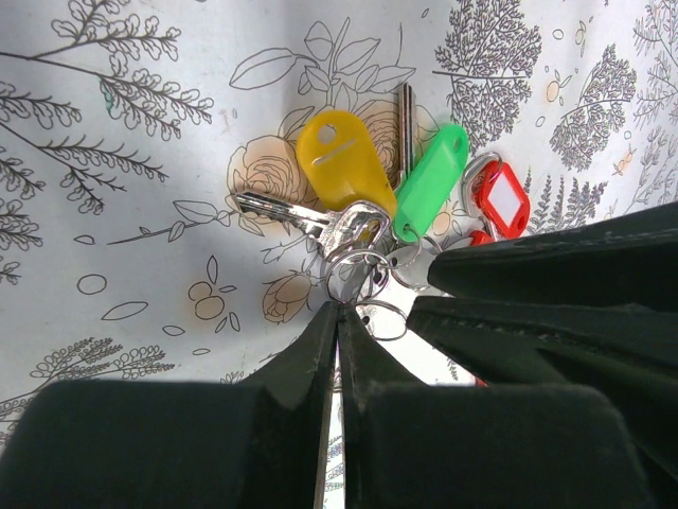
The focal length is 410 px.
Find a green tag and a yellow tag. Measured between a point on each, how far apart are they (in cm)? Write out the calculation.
Green tag: at (432, 180), depth ≈ 15.0 cm
Yellow tag: at (344, 164), depth ≈ 12.2 cm
Offset in the image plane ≈ 3.2 cm
Depth offset = 15.0 - 12.2 = 2.8 cm
Straight-line distance = √(offset in the image plane² + depth offset²) = √(3.2² + 2.8²) = 4.3 cm
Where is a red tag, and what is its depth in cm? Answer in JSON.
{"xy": [500, 199], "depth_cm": 18.1}
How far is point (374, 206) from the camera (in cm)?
13.3
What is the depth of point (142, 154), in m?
0.10
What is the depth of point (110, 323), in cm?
10.9
